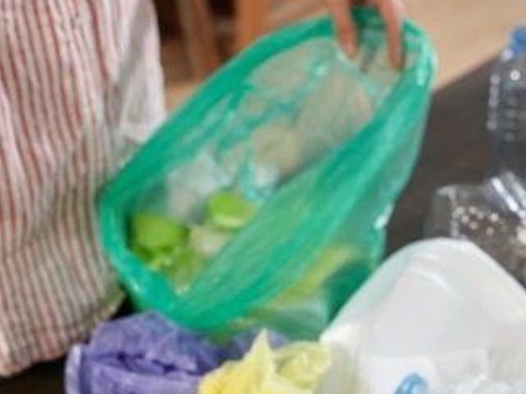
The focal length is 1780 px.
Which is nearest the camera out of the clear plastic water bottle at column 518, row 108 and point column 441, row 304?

point column 441, row 304

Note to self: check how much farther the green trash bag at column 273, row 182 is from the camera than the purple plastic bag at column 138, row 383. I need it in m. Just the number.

0.24

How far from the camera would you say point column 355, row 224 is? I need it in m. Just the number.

1.68

